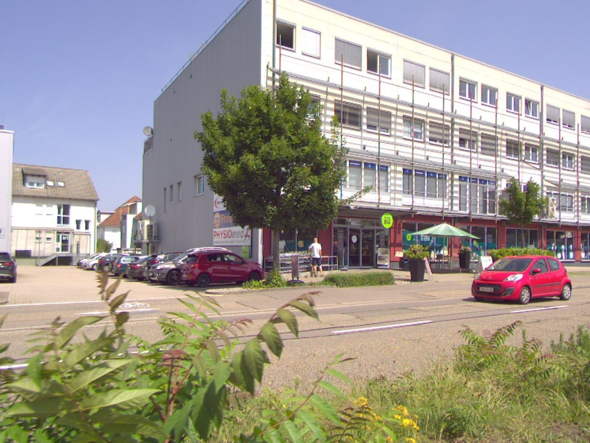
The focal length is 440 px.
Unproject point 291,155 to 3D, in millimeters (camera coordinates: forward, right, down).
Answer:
(15111, -139, -2154)

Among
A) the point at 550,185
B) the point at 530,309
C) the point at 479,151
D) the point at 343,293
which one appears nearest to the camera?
the point at 530,309

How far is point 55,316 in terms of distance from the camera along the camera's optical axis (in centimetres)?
942

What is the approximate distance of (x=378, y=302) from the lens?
42.5ft

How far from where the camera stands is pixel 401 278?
65.4 ft

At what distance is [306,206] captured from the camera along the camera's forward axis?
50.8 feet

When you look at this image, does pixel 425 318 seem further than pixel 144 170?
No

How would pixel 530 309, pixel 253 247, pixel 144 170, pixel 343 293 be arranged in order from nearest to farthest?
pixel 530 309 → pixel 343 293 → pixel 253 247 → pixel 144 170

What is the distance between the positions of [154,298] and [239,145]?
593cm

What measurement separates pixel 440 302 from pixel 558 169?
104 ft

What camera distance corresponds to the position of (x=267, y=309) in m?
11.5

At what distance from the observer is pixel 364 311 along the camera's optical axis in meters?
11.2

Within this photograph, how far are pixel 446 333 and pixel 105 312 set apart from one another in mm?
7546

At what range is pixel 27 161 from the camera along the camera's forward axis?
173 feet

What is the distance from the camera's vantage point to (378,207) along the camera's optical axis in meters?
24.3

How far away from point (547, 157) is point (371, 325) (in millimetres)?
35045

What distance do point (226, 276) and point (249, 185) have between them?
17.1 feet

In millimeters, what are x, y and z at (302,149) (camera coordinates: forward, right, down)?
(15141, 244, -2377)

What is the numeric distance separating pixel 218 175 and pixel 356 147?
1225cm

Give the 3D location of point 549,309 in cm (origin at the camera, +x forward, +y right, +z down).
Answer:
(1158, 651, 218)

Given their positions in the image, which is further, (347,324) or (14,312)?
(14,312)

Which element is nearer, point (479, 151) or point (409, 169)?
point (409, 169)

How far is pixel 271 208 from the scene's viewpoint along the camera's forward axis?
15.9m
